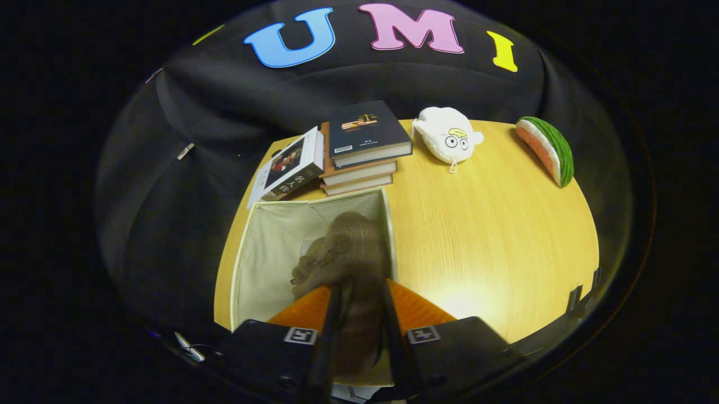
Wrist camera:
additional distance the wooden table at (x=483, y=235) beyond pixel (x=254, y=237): 3.8 inches.
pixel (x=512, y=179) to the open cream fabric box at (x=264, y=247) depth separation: 5.4 inches.
